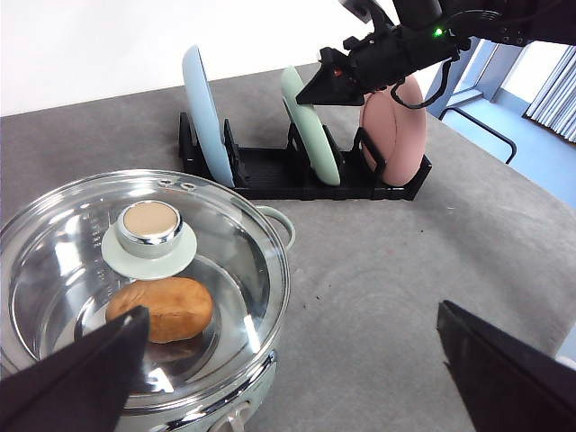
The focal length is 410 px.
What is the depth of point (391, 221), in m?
0.689
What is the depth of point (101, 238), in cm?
40.9
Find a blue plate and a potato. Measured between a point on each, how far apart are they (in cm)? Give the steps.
Blue plate: pixel (201, 103), depth ≈ 51.0 cm
Potato: pixel (178, 303), depth ≈ 37.3 cm
Offset across the image ≈ 22.1 cm
Depth offset = 51.0 − 37.3 = 13.7 cm
Straight-line distance = √(offset across the image² + depth offset²) = √(22.1² + 13.7²) = 26.0 cm
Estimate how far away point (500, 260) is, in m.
0.683
